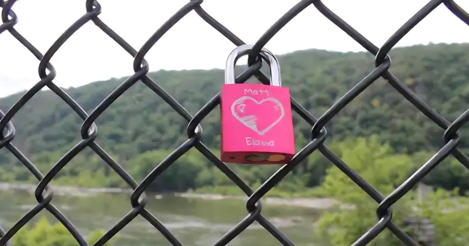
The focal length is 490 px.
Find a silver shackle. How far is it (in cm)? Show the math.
Location: (245, 52)
Edge pixels: (226, 61), (279, 67)
Size in pixels = sqrt((279 - 226)^2 + (67 - 61)^2) = 53 px
Actual size ≈ 2.9 cm
Distance from the camera = focal length * actual size / size in pixels = 490 * 2.9 / 53 = 26.8 cm
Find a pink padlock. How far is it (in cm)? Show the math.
Location: (255, 116)
Edge pixels: (246, 44), (262, 163)
Size in pixels = sqrt((262 - 246)^2 + (163 - 44)^2) = 120 px
Actual size ≈ 6.1 cm
Distance from the camera = focal length * actual size / size in pixels = 490 * 6.1 / 120 = 24.9 cm
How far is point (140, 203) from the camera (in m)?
0.290
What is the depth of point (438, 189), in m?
0.356
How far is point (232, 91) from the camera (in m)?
0.257
